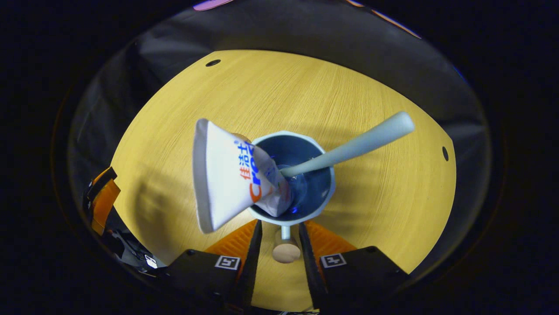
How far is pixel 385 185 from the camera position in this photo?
6.85 inches

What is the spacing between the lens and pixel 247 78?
0.265 meters

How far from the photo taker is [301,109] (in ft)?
0.744

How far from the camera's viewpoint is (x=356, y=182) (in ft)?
0.595

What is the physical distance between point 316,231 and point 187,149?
9.56 inches

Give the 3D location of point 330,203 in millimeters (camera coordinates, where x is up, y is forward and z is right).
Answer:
(-65, 174, 68)

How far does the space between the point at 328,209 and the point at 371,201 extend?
0.234 feet

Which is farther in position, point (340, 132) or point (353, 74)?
point (353, 74)

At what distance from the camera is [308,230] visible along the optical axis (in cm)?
11.0

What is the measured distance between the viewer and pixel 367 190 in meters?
0.175

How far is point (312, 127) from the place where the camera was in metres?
0.214

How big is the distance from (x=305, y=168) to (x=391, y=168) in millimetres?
186

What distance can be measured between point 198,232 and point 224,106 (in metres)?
0.258

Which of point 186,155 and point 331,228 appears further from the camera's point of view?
point 186,155

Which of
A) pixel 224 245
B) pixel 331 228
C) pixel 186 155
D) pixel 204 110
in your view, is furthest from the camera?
pixel 204 110

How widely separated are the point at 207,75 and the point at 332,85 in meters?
0.332

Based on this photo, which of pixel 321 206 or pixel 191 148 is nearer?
pixel 321 206

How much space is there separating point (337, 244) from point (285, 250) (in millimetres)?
41

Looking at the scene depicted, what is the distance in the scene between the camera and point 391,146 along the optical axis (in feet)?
0.641

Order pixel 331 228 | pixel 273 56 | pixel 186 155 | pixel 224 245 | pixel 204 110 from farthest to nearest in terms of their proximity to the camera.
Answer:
pixel 273 56 > pixel 204 110 > pixel 186 155 > pixel 331 228 > pixel 224 245

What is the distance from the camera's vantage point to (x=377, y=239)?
0.477 ft

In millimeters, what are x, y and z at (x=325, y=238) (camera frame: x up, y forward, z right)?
(-70, 92, 36)

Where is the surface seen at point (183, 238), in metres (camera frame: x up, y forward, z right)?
(-0.150, 0.161, -0.165)
